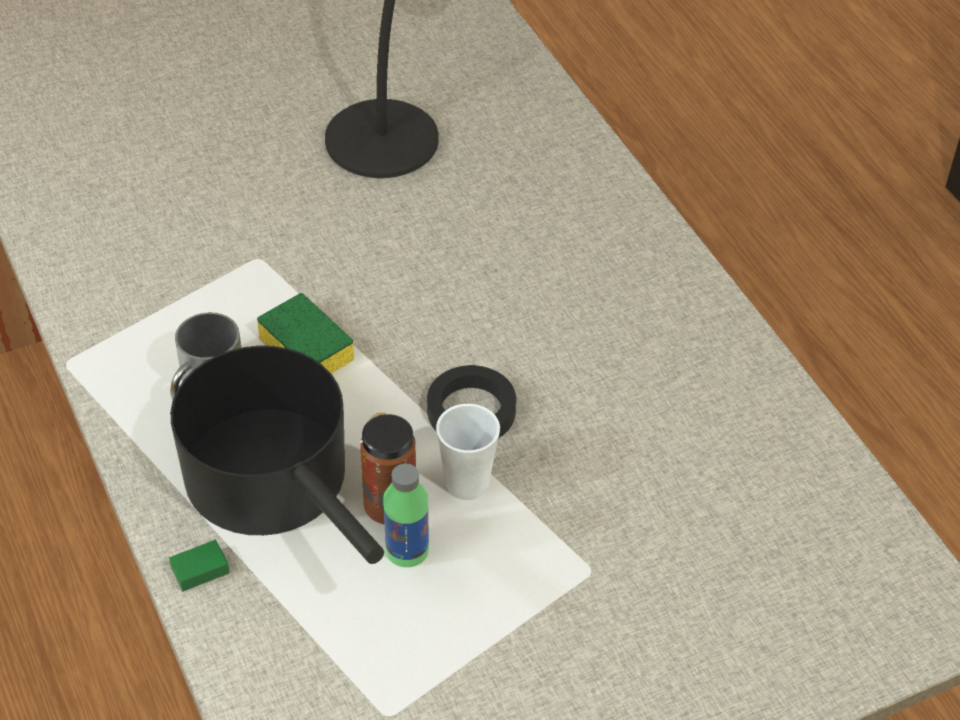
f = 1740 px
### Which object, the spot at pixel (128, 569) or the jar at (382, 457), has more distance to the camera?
spot at pixel (128, 569)

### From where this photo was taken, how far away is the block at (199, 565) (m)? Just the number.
1.98

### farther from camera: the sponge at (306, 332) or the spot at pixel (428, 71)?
spot at pixel (428, 71)

